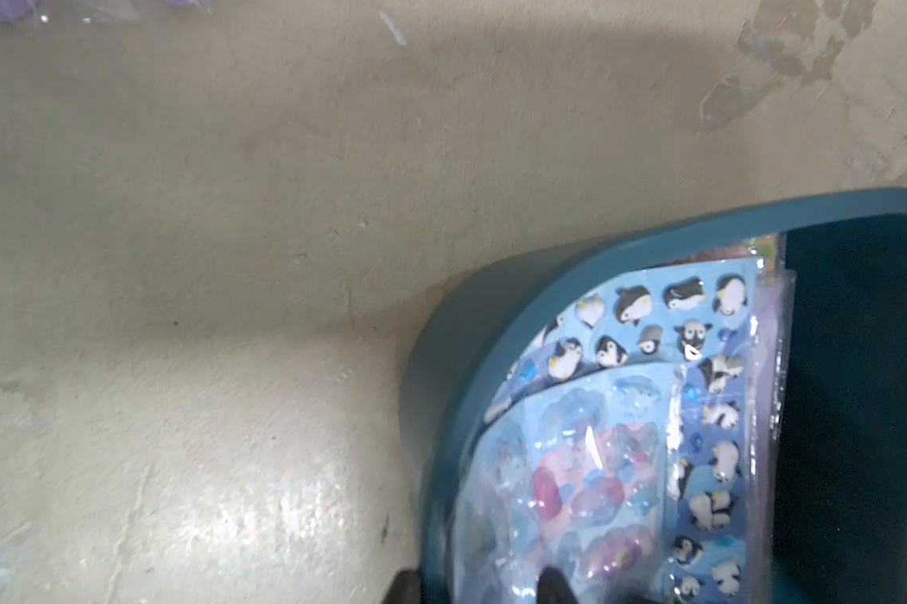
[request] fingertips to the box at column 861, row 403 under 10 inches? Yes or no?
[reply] yes
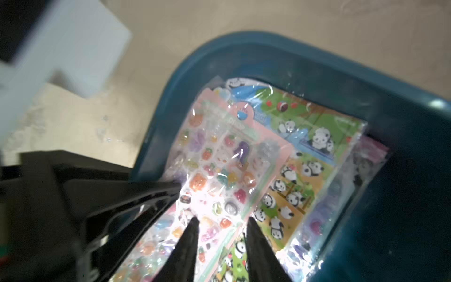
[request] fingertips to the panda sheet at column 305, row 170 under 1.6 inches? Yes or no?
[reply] no
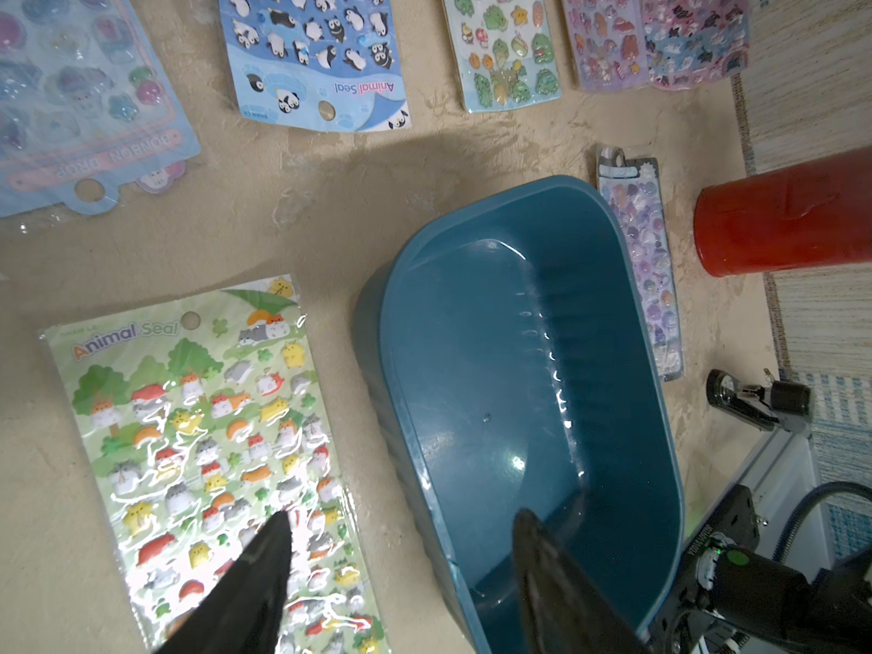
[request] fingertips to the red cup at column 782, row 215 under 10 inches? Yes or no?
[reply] no
